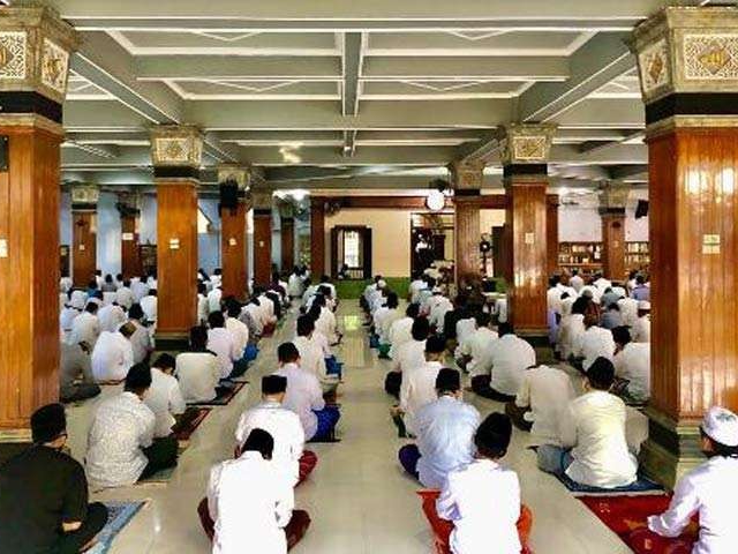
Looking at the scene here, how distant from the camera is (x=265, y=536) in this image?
131 inches

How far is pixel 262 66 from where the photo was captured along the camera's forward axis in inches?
277

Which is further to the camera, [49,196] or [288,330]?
[288,330]

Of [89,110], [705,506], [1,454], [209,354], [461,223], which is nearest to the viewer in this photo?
[705,506]

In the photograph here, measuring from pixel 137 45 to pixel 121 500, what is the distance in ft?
13.8

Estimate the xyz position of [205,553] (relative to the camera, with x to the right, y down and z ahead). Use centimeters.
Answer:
(-89, 150, 382)

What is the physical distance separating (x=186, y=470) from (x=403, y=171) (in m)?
11.6

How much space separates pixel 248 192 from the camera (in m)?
15.1

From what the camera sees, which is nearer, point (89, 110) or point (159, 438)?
point (159, 438)

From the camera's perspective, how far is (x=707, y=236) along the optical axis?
487 centimetres

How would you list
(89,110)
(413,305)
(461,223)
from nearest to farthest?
1. (89,110)
2. (413,305)
3. (461,223)

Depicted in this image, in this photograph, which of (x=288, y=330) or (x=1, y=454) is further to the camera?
(x=288, y=330)

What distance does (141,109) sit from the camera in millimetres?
7955

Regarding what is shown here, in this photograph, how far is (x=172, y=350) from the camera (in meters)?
9.43

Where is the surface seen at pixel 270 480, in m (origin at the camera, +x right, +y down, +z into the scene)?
(-0.46, 0.95, 3.28)

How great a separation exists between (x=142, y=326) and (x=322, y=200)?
37.4 feet

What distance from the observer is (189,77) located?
7.08 meters

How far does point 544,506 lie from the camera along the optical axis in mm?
4511

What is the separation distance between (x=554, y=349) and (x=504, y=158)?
2.84m

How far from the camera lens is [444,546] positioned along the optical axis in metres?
3.67

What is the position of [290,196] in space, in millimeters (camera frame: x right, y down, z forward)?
(-2403, -2437, 21408)

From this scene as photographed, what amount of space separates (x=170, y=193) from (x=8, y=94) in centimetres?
477

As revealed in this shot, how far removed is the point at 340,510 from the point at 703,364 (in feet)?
8.68
